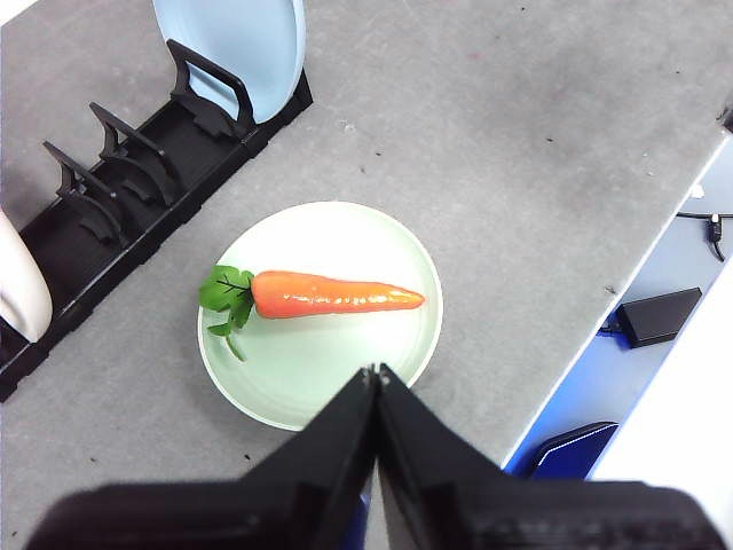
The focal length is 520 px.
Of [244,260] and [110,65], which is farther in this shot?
[110,65]

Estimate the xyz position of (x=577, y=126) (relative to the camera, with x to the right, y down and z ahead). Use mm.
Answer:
(198, -146, 510)

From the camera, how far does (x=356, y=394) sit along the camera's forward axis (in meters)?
0.11

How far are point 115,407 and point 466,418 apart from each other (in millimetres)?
288

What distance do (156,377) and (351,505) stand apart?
15.61 inches

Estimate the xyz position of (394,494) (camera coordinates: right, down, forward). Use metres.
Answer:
(0.004, 0.040, 0.095)

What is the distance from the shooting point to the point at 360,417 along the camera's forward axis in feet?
0.33

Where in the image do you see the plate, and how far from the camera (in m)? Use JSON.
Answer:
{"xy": [321, 355], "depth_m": 0.432}

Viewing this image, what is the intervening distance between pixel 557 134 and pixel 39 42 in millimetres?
635

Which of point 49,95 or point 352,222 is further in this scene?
point 49,95

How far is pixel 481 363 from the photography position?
41.8cm

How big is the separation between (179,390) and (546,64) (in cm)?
48.1

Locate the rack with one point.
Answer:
(127, 195)

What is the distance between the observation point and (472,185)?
0.49 meters

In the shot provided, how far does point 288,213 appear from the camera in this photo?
47.0 centimetres

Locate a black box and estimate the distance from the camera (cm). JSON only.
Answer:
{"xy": [656, 315], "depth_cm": 123.2}

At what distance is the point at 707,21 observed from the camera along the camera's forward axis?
0.55 metres

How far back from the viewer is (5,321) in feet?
1.40

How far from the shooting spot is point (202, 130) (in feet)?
1.81

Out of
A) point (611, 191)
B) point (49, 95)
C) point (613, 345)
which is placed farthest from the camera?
point (613, 345)
